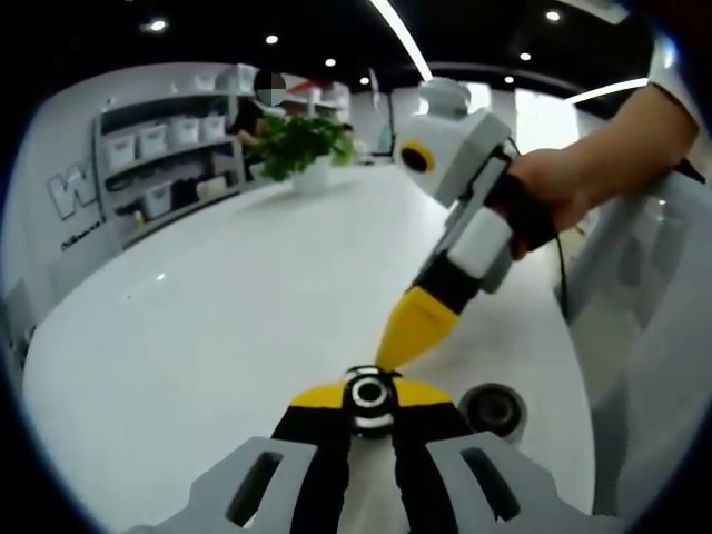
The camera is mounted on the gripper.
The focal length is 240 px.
[request] Judging by depth only, is the spot at (289, 286) nearer to the viewer than the metal wheel near (371, 391)?
[reply] no
[request] Judging by depth only, is the spot at (324, 245) nearer to the viewer than the spot at (495, 361)?
[reply] no
[request] Judging by depth only, is the spot at (532, 104) nearer to the viewer than the spot at (317, 273)?
[reply] no
[request] Judging by depth only, is the spot at (508, 97) nearer to the viewer than the spot at (171, 198)?
[reply] no
